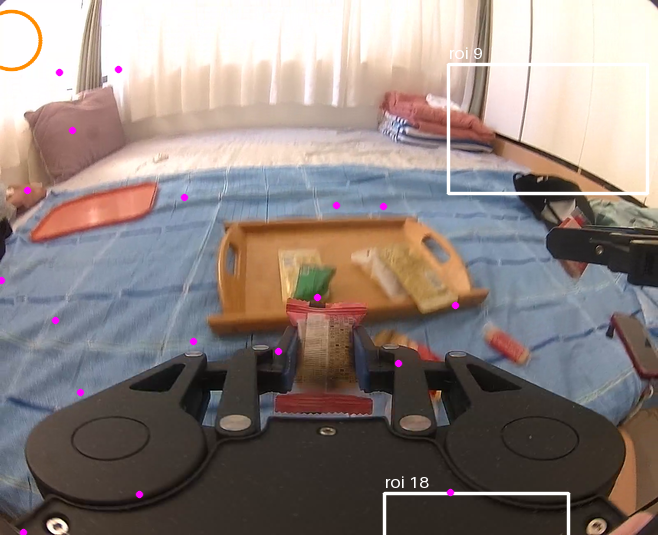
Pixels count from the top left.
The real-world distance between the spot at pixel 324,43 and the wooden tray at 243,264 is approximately 1.486 metres.
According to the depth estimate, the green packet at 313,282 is 0.392 metres from the camera.
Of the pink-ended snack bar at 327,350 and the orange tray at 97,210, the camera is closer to the pink-ended snack bar.
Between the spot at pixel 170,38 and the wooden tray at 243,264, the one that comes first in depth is the wooden tray at 243,264.
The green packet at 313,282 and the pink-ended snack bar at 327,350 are 0.253 metres apart.
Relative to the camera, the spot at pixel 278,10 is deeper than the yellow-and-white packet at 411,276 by 0.801 metres.
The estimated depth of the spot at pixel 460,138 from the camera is 1.379 metres.
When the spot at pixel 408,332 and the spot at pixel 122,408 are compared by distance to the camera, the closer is the spot at pixel 122,408.
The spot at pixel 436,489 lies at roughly 0.040 metres from the camera.
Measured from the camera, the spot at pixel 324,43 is 1.356 metres away.
